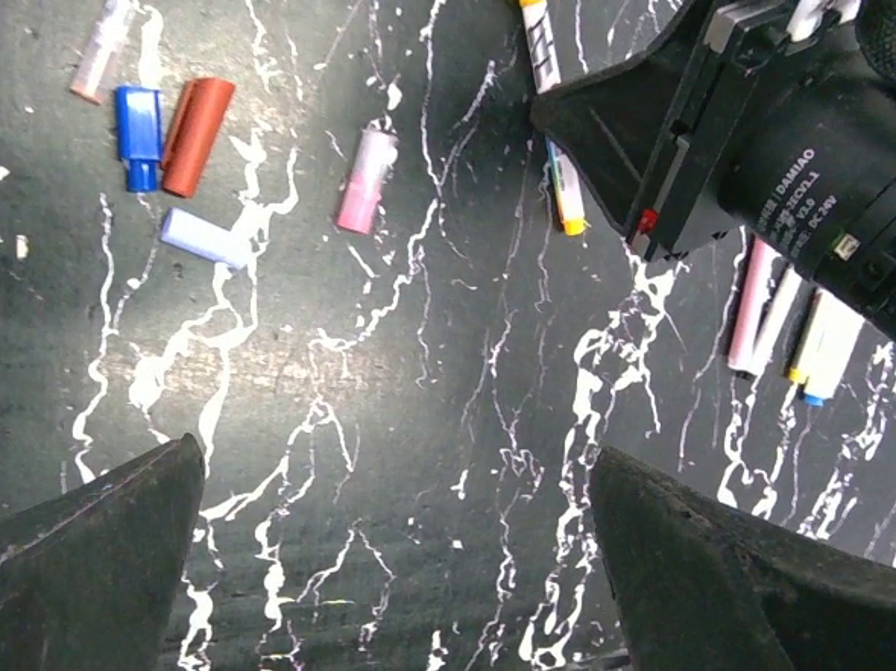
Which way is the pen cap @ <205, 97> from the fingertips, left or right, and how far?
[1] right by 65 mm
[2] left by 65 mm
[2] left by 65 mm
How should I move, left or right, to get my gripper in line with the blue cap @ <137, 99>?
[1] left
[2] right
[1] left
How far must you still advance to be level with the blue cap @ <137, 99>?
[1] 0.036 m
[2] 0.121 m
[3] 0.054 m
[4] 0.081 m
[2] 0.121 m
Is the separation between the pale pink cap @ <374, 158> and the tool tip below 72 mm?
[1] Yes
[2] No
[2] No
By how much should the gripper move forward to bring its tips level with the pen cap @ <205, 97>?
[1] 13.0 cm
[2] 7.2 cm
[1] 13.0 cm
